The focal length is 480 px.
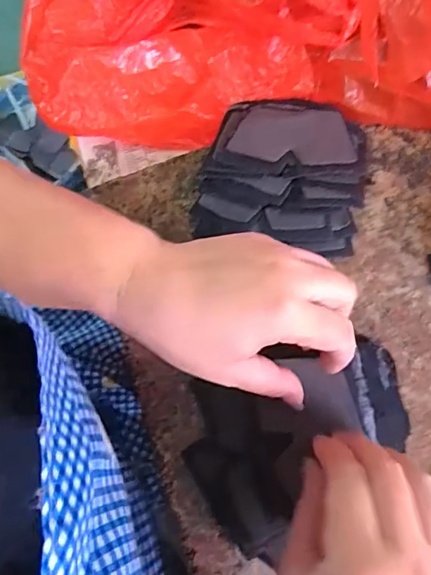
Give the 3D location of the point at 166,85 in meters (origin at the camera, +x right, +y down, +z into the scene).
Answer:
(-0.038, -0.160, 0.370)

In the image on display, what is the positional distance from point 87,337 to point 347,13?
33.2 cm

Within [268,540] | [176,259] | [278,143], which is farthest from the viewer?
[278,143]

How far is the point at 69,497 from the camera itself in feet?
0.60

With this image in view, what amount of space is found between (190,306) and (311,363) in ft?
0.33

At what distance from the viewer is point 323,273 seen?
25.8 cm

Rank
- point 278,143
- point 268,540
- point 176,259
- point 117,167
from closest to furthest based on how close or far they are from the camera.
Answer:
1. point 176,259
2. point 268,540
3. point 278,143
4. point 117,167

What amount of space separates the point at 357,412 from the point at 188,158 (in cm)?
22.7

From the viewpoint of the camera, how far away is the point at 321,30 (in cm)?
32.6

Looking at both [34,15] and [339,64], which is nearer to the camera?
[339,64]

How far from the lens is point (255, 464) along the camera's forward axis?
0.990 feet

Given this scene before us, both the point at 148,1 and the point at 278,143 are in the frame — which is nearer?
the point at 278,143

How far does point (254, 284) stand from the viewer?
240mm

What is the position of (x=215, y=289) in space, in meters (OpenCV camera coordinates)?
(0.001, 0.000, 0.241)

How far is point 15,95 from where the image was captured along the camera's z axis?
1.17 m

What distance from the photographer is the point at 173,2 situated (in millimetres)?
386

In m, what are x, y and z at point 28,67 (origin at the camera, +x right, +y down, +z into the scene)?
(-0.158, -0.188, 0.411)

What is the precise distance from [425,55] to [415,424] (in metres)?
0.23

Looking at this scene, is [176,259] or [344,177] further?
[344,177]

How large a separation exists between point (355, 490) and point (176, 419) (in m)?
0.14

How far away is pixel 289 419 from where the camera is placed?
294 millimetres

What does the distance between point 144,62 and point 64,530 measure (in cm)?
31.4

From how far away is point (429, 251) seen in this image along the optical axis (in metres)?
0.34
